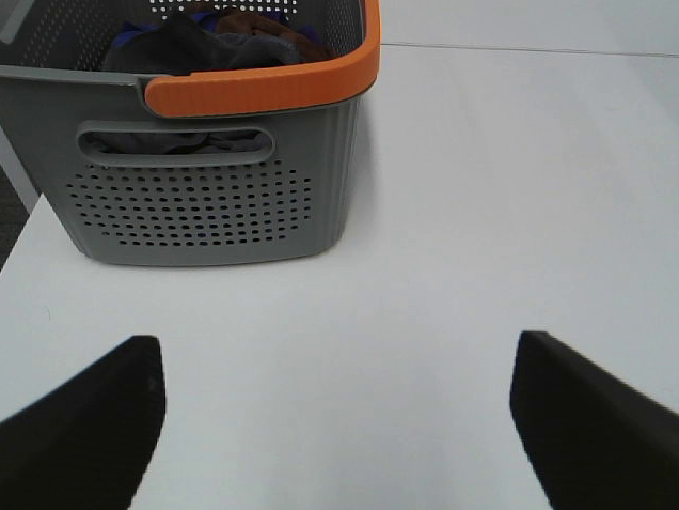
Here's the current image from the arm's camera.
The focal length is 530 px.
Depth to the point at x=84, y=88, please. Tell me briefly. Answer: The camera sees the point at x=84, y=88 at a depth of 283mm.
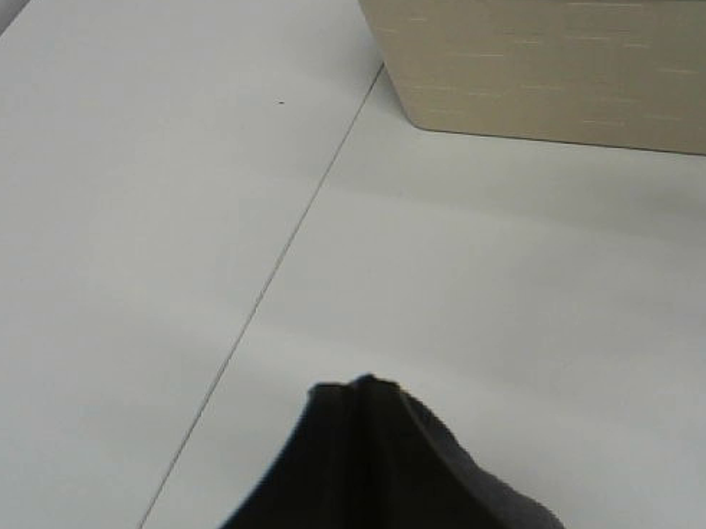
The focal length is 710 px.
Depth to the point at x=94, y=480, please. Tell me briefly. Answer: The camera sees the point at x=94, y=480 at a depth of 621mm.
